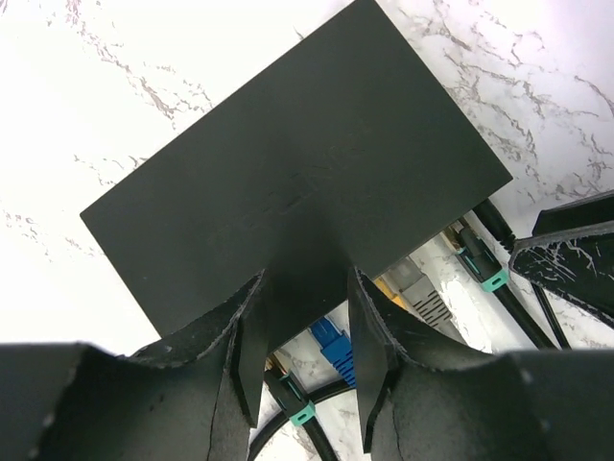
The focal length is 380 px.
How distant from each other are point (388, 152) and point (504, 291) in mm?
76

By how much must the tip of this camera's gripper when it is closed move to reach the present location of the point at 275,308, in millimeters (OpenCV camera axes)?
(-14, 14, 8)

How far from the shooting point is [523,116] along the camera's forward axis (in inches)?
6.87

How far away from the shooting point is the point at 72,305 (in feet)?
0.632

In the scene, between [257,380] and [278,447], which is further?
[278,447]

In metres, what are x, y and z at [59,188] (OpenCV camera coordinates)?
(-0.132, -0.022, 0.194)

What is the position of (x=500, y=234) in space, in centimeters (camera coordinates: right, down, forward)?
(7.9, 0.1, 15.8)

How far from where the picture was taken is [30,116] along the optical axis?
196 millimetres

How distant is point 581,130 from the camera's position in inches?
6.78

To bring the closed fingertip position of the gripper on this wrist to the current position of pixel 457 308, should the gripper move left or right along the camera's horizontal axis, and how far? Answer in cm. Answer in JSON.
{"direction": "right", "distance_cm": 7.0}

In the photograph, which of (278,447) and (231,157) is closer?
(231,157)

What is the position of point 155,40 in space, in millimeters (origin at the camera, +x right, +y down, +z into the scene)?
(-80, -98, 191)

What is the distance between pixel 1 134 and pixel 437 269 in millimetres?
235

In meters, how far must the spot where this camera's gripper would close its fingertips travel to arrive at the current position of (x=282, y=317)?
0.022

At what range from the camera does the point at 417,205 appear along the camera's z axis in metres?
0.153

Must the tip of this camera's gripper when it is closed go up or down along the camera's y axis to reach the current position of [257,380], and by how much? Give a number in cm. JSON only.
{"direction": "down", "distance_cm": 2.5}

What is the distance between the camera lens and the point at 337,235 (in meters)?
0.156

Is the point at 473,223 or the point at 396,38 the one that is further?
the point at 473,223

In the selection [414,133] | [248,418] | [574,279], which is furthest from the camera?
[414,133]

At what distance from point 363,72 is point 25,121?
17.7cm

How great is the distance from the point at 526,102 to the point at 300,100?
4.19 inches

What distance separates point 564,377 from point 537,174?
169mm

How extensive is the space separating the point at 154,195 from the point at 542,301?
0.173 m

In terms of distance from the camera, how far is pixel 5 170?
19.7cm

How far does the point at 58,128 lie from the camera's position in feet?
0.639

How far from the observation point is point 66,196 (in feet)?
0.635

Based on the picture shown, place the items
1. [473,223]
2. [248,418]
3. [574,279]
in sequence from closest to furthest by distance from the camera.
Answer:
1. [248,418]
2. [574,279]
3. [473,223]
